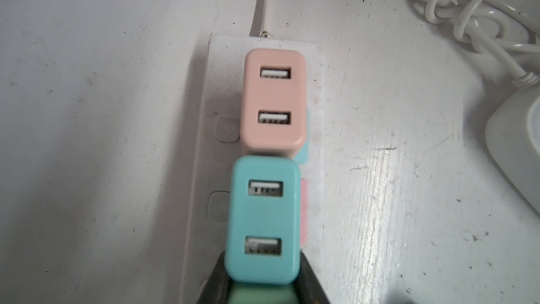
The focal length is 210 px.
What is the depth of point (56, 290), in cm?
13.4
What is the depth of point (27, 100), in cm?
15.7
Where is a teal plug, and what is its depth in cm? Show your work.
Pixel: (255, 259)
Opposite edges: (228, 217), (299, 222)
Apparent size = √((299 − 228)² + (222 − 217)²) = 71 px
Actual size ≈ 2.6 cm
Distance from the camera = focal length × actual size ÷ apparent size = 210 × 2.6 ÷ 71 = 7.7 cm
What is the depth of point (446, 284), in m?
0.14
